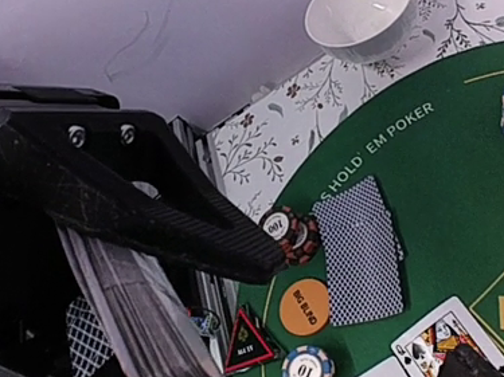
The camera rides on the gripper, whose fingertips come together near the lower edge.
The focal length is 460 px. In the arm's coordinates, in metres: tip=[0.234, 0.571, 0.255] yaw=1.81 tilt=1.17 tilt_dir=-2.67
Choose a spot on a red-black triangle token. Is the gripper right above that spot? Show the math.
Red-black triangle token: pixel (250, 349)
Where the gripper would land: (293, 373)
Error right in the picture ≈ -0.171 m
Error up in the picture ≈ 0.067 m
Picture right, in the arm's axes = (cos(yaw), sin(yaw)) = (cos(1.81), sin(1.81)) = (-0.237, 0.972)
Picture up, in the arm's axes = (-sin(yaw), cos(yaw)) = (-0.972, -0.237)
Move = error right × picture right + error up × picture up = -0.171 × (-0.237, 0.972) + 0.067 × (-0.972, -0.237) = (-0.025, -0.182) m
Target = tip + move = (0.234, 0.571) + (-0.025, -0.182) = (0.209, 0.389) m
Distance to move = √((-0.025)² + (-0.182)²) = 0.184 m
Lined up (within 0.02 m)? 0.184 ≥ 0.02, so no
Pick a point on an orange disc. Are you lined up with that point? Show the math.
Orange disc: pixel (304, 306)
Where the gripper would land: (293, 373)
Error right in the picture ≈ -0.120 m (measured parallel to the ground, though from here the point appears right of the landing spot)
Error up in the picture ≈ 0.098 m
Picture right, in the arm's axes = (cos(yaw), sin(yaw)) = (cos(1.81), sin(1.81)) = (-0.237, 0.972)
Picture up, in the arm's axes = (-sin(yaw), cos(yaw)) = (-0.972, -0.237)
Move = error right × picture right + error up × picture up = -0.120 × (-0.237, 0.972) + 0.098 × (-0.972, -0.237) = (-0.067, -0.140) m
Target = tip + move = (0.234, 0.571) + (-0.067, -0.140) = (0.167, 0.431) m
Distance to move = √((-0.067)² + (-0.140)²) = 0.155 m
Lined up (within 0.02 m)? 0.155 ≥ 0.02, so no
